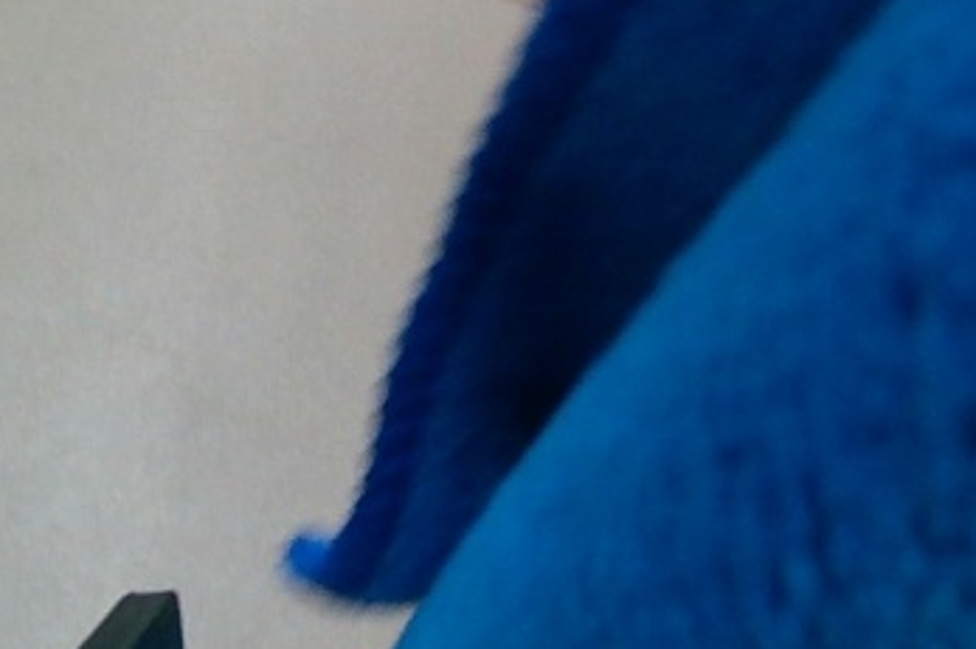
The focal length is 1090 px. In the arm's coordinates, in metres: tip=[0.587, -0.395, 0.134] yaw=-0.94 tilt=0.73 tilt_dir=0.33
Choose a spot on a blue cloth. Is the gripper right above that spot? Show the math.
Blue cloth: at (952, 234)
Going straight down, the gripper lands at: (494, 614)
Gap right in the picture ≈ 0.010 m
Gap up in the picture ≈ -0.001 m
Picture right, in the arm's axes = (cos(yaw), sin(yaw)) = (cos(-0.94), sin(-0.94)) = (0.590, -0.808)
Picture up, in the arm's axes = (-sin(yaw), cos(yaw)) = (0.808, 0.590)
Move = gap right × picture right + gap up × picture up = 0.010 × (0.590, -0.808) + (-0.001) × (0.808, 0.590) = (0.005, -0.009) m
Target = tip + move = (0.587, -0.395) + (0.005, -0.009) = (0.592, -0.404) m
Distance to move = √(0.005² + (-0.009)²) = 0.010 m
Lined up (within 0.02 m)? 0.010 < 0.02, so yes
